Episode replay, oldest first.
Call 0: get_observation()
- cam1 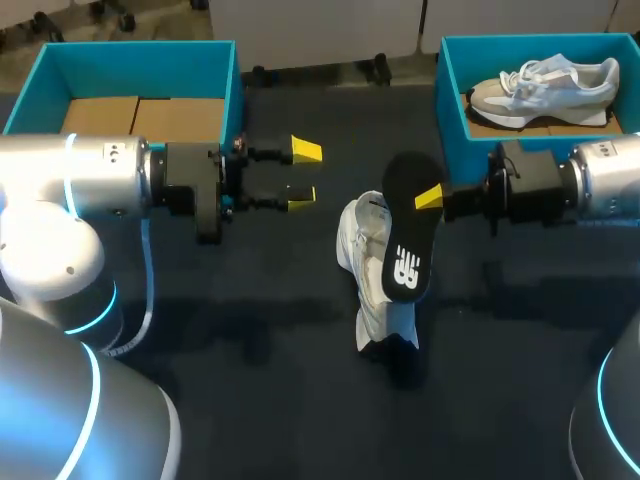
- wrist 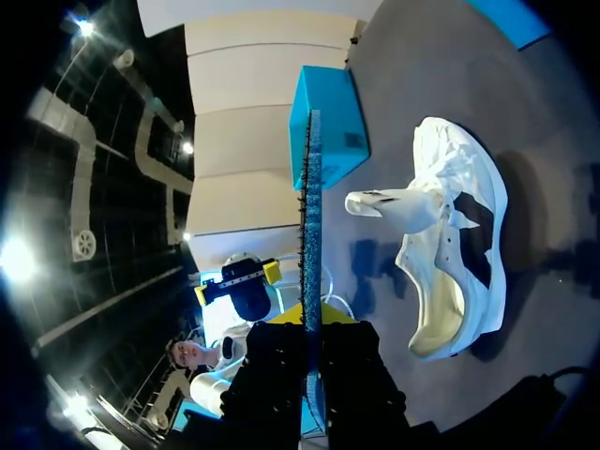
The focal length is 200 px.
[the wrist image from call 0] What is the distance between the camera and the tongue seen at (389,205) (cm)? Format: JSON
{"value_cm": 13.8}
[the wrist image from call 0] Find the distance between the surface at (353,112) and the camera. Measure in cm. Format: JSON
{"value_cm": 43.0}
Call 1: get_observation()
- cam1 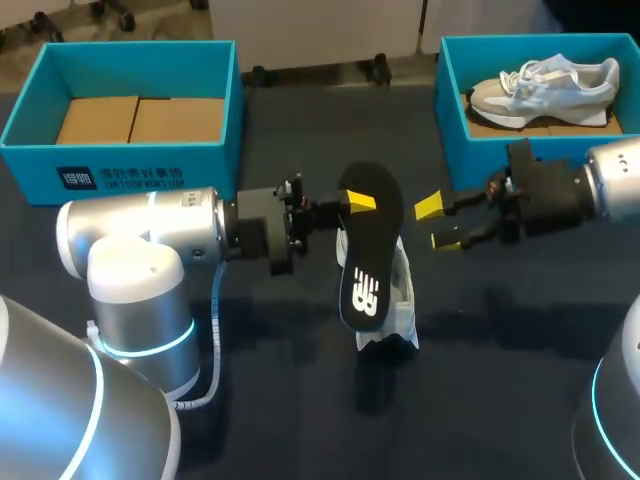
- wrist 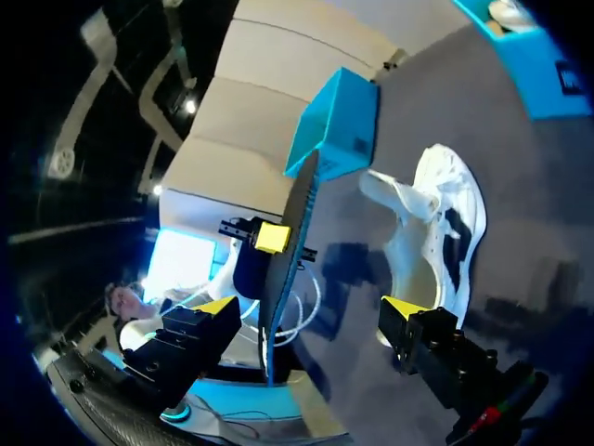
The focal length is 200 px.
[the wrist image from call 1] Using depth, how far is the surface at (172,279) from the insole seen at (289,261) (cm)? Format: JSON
{"value_cm": 189.0}
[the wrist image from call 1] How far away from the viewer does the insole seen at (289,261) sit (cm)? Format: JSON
{"value_cm": 13.9}
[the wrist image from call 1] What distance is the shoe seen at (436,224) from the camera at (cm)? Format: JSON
{"value_cm": 17.9}
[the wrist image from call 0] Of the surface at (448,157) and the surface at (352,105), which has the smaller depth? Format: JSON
{"value": "surface at (448,157)"}
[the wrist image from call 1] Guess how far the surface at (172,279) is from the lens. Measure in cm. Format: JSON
{"value_cm": 145.5}
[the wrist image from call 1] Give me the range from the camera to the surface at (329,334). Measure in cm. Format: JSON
{"value_cm": 46.1}
